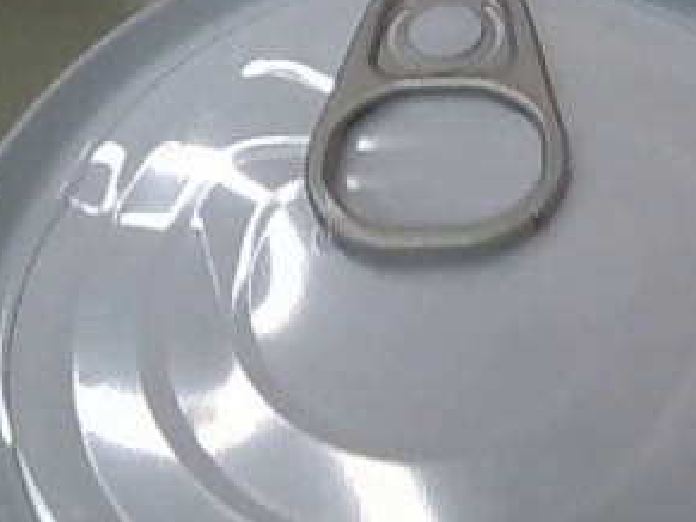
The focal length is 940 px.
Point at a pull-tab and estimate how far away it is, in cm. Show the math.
Pixel: (484, 53)
Edges: (321, 114), (553, 100)
Size in pixels = √((553 - 321)² + (114 - 100)²) = 232 px
True size ≈ 2.0 cm
Distance from the camera = focal length · true size / size in pixels = 940 · 2.0 / 232 = 8.1 cm
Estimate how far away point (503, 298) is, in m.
0.073
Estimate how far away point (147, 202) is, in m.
0.081
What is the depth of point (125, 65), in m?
0.088
